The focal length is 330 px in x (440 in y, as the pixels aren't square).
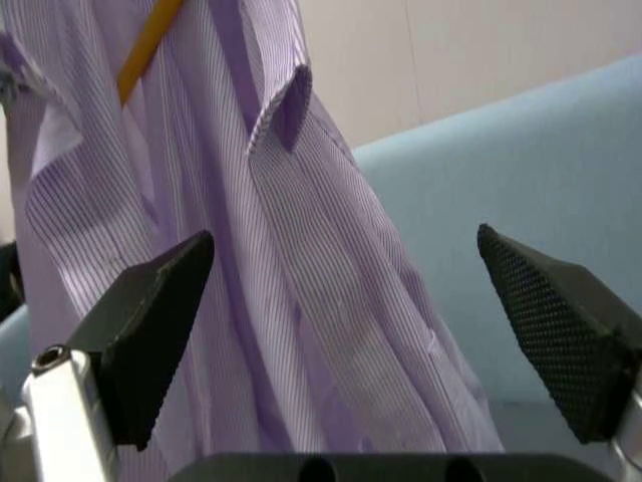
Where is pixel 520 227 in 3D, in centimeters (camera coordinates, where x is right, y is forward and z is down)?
(31.9, 51.7, -1.5)

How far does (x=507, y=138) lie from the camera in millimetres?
509

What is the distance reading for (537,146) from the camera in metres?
0.487

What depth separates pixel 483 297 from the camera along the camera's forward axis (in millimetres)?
568

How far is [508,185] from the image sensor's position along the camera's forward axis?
51.6 centimetres

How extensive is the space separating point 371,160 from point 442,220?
0.159m

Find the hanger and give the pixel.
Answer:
(148, 42)

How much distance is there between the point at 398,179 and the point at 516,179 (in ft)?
0.624

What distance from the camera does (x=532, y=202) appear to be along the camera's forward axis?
1.644ft

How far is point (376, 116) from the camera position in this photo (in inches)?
26.92

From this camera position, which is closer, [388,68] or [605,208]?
[605,208]

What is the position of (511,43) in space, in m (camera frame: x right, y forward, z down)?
(0.319, 0.542, -0.245)

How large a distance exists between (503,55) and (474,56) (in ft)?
0.143

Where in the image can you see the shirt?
(301, 260)

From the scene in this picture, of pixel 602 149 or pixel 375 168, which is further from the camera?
pixel 375 168

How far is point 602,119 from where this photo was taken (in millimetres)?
443

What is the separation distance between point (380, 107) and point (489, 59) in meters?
0.203

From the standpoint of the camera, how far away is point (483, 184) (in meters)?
0.536
